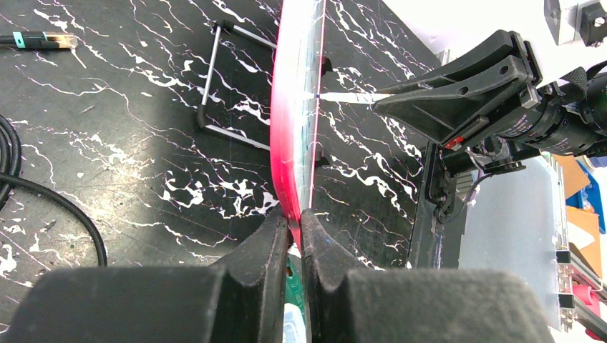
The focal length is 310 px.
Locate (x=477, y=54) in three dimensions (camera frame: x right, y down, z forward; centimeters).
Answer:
(16.1, -10.7, 27.4)

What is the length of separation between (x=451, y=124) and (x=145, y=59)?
32.0 cm

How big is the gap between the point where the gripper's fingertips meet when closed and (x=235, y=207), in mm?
201

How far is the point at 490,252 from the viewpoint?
23.44 inches

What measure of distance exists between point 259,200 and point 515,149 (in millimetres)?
392

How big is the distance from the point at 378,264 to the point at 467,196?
0.892 feet

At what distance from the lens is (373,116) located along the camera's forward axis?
19.85 inches

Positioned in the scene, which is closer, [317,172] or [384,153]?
[317,172]

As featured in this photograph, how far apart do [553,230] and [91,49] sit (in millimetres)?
1032

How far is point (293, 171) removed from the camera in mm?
106

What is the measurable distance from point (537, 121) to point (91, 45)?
43.0 cm

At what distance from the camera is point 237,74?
38.2 centimetres

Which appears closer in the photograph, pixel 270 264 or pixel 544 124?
pixel 270 264

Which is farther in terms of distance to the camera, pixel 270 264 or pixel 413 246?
pixel 413 246

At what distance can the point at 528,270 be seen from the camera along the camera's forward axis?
664 mm

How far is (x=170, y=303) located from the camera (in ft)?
0.101

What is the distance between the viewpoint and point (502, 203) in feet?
2.196

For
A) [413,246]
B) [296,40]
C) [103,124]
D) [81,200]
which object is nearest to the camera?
[296,40]

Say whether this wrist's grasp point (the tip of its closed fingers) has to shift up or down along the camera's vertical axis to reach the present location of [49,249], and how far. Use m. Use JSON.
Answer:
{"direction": "down", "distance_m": 0.042}

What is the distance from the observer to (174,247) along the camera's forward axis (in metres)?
0.295

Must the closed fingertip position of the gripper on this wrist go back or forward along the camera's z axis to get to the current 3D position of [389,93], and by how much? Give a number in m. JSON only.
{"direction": "forward", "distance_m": 0.158}

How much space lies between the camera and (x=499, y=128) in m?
0.280

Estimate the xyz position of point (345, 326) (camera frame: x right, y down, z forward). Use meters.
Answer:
(0.005, 0.017, 0.035)

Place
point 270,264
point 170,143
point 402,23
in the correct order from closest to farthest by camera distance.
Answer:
point 270,264 < point 170,143 < point 402,23

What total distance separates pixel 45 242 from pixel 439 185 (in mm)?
545

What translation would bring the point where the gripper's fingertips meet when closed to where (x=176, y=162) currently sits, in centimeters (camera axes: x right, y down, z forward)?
(-12.2, -3.0, 16.6)

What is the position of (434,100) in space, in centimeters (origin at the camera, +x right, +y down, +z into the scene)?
(12.8, -7.0, 28.9)
